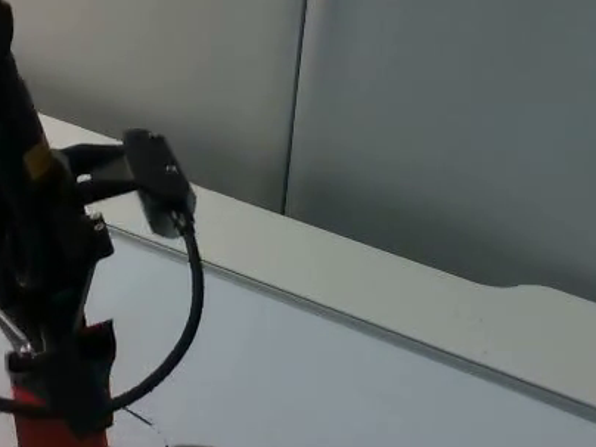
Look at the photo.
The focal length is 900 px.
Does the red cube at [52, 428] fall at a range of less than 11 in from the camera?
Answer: no
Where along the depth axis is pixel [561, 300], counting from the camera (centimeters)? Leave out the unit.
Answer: 80.8
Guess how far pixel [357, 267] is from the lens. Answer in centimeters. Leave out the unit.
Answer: 81.3
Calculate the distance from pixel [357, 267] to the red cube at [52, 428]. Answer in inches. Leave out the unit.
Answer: 14.4
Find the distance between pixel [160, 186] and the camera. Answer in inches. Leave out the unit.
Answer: 18.5
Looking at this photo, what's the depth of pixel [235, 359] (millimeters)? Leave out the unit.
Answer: 690
